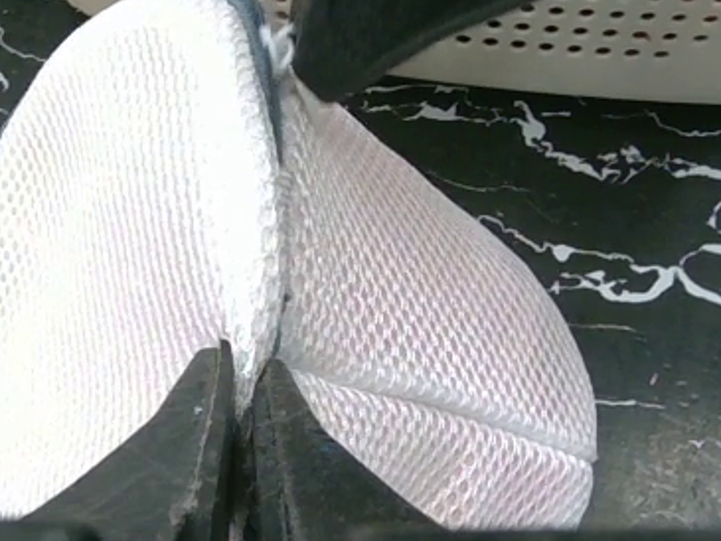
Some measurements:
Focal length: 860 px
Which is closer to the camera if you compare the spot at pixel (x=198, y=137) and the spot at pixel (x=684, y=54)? Should be the spot at pixel (x=198, y=137).
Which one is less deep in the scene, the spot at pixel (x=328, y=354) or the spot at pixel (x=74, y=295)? Looks like the spot at pixel (x=328, y=354).
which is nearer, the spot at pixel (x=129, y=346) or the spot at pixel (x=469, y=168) The spot at pixel (x=129, y=346) is in front.
